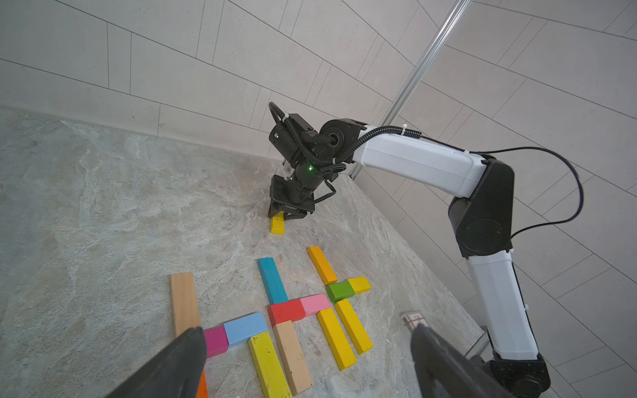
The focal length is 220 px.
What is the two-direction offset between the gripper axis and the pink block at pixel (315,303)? The sideways and vertical offset from the gripper's axis to the pink block at pixel (315,303) is 1.1 cm to the right and 24.5 cm down.
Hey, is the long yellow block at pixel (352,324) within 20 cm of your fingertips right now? Nope.
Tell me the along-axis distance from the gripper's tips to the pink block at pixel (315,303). Still 23.2 cm.
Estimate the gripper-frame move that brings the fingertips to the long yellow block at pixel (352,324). Move the gripper 8.2 cm to the right, 28.3 cm down and 22.0 cm forward.
